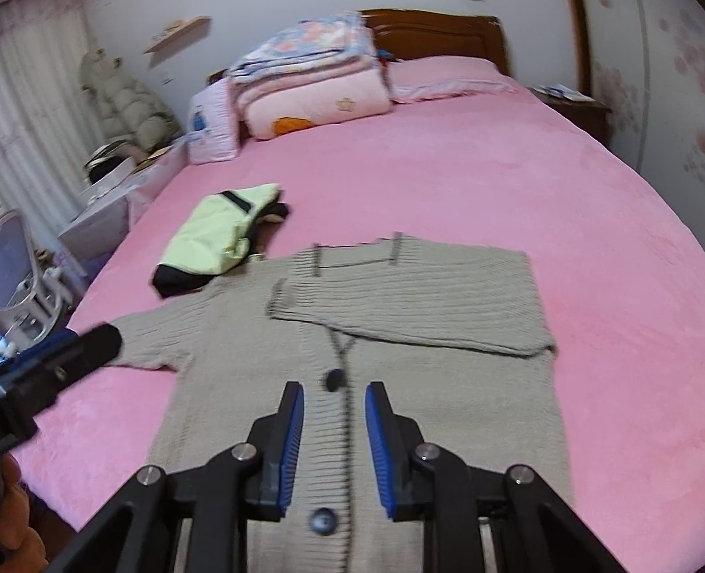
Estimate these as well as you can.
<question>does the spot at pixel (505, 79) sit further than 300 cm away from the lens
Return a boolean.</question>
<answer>False</answer>
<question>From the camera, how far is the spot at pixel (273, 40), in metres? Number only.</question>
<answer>1.052</answer>
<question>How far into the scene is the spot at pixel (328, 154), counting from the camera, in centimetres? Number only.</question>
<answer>94.8</answer>
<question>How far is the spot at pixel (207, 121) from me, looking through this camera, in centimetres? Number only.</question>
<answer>115.3</answer>
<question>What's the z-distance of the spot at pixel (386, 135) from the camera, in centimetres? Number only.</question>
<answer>97.9</answer>
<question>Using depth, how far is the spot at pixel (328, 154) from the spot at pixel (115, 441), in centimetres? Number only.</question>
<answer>93.7</answer>
